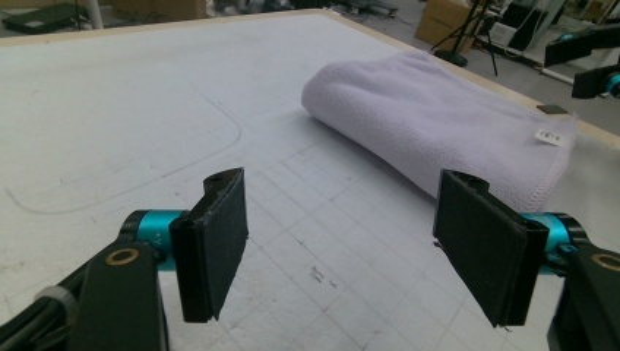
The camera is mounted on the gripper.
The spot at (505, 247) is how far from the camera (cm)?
7.0
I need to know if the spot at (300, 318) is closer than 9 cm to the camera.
no
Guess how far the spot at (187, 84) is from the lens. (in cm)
29.0
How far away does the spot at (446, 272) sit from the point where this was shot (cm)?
18.3
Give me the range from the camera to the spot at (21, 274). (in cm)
14.1
